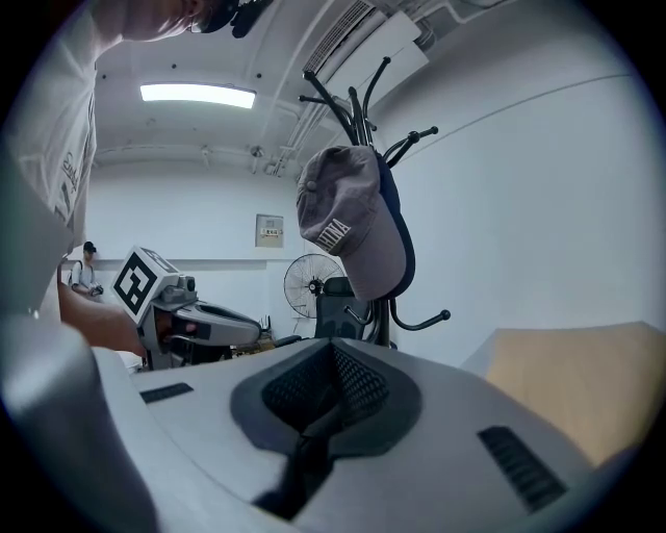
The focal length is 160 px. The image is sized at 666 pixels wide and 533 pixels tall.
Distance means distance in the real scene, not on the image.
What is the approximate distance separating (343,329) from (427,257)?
0.860 metres

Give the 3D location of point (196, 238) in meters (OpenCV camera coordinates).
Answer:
(-1.845, -0.296, 1.698)

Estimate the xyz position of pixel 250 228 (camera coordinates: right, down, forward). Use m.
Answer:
(-1.241, -0.482, 2.144)

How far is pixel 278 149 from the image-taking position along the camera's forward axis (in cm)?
192.1

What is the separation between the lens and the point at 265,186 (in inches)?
90.93

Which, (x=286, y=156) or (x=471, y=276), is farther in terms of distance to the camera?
(x=286, y=156)

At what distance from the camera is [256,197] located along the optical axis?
2219mm

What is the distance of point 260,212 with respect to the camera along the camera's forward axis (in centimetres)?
224.4

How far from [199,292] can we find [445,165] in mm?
2948

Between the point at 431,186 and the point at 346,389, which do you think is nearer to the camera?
the point at 346,389

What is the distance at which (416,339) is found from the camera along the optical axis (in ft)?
3.687

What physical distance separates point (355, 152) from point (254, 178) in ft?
8.630

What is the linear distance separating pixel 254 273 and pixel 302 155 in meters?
1.915

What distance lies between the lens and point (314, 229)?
0.227 meters

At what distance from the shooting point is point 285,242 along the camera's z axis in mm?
2436

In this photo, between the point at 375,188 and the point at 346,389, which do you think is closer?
the point at 346,389

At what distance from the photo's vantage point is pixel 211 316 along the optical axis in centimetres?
15.1

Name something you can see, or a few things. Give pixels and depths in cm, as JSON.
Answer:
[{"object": "cap", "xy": [354, 225], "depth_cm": 21.3}]
